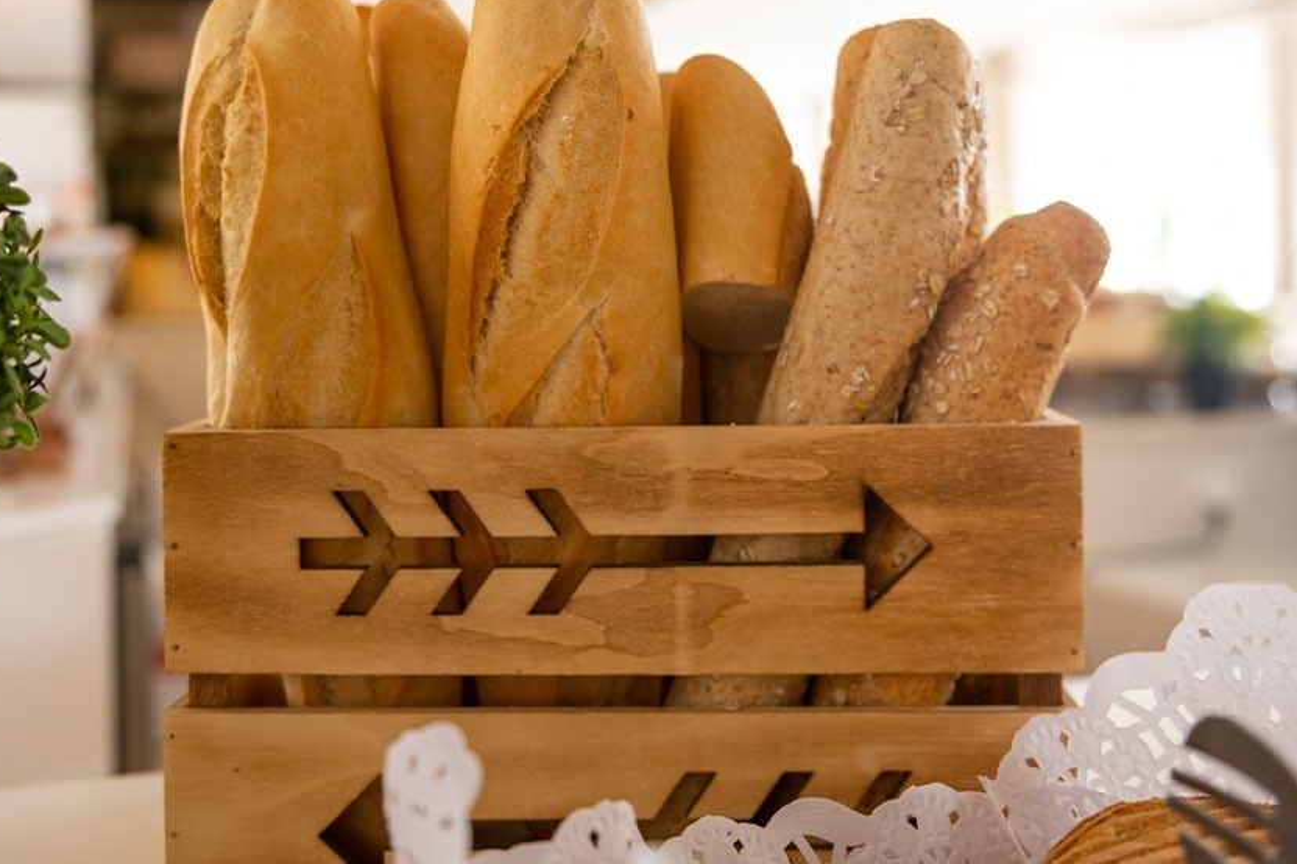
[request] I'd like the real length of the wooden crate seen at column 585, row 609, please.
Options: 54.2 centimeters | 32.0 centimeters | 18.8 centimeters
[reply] 32.0 centimeters
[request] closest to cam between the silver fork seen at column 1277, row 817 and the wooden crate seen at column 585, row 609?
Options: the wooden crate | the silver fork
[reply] the silver fork
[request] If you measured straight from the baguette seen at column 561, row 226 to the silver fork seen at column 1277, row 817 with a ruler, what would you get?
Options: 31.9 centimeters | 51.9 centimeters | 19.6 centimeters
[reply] 31.9 centimeters
